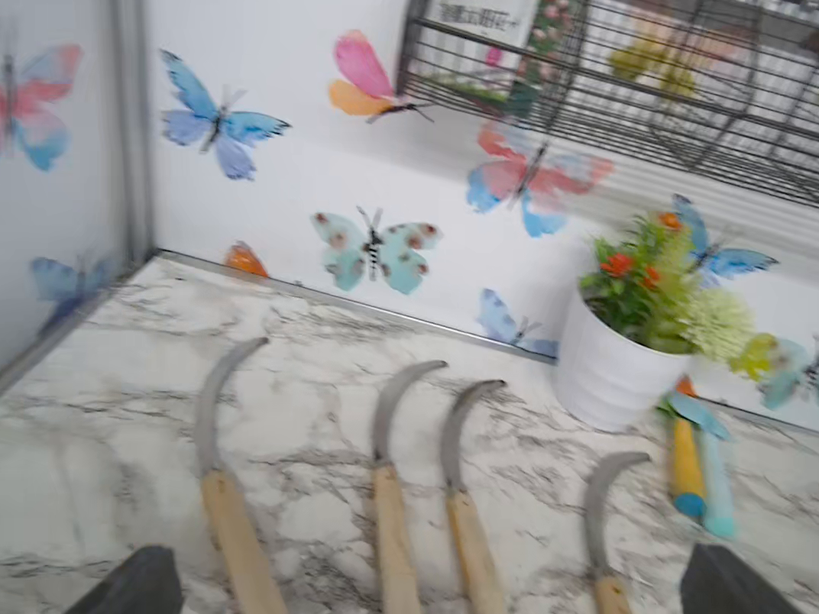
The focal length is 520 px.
Prompt: What's the remaining forward stroke to the grey blade at (417, 370) (meters)?
Response: Around 0.36 metres

